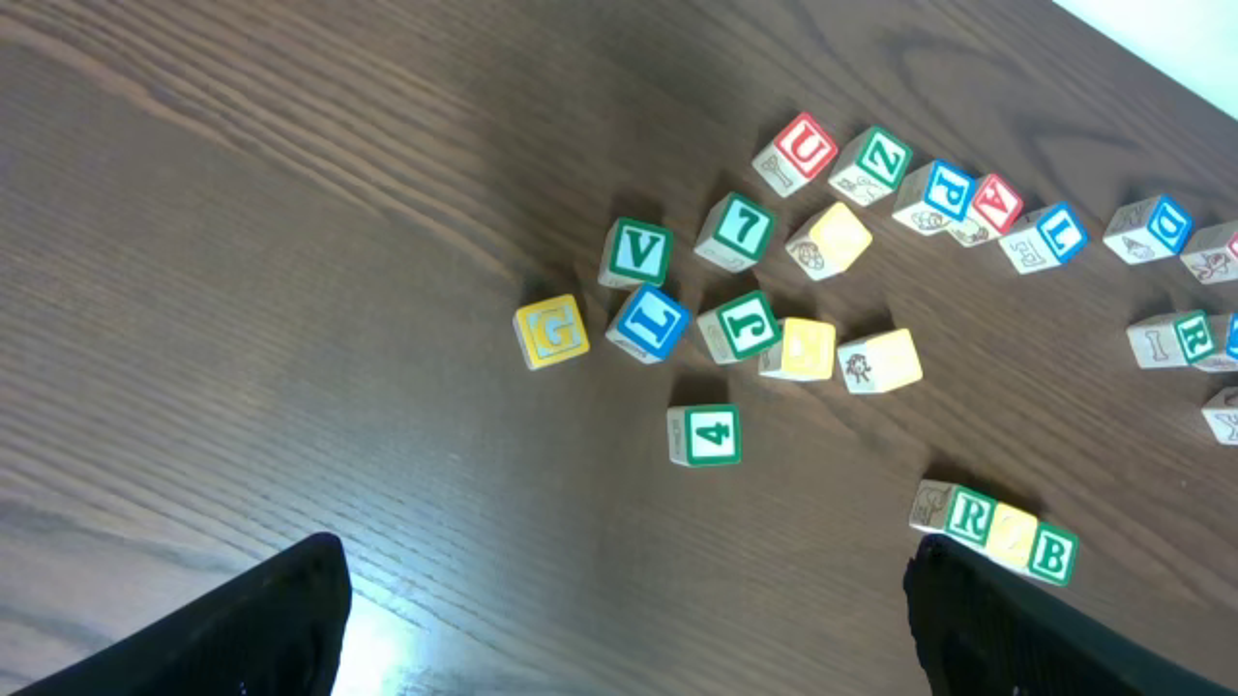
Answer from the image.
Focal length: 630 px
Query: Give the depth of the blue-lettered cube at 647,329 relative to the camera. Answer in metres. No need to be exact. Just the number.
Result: 0.32
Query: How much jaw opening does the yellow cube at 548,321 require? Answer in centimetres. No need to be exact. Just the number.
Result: 3
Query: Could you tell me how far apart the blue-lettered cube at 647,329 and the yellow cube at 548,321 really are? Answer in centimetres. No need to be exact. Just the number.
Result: 5
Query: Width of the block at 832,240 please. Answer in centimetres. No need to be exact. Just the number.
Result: 4
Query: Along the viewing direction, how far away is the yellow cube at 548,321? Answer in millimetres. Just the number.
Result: 311
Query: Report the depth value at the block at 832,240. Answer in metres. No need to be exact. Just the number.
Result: 0.35
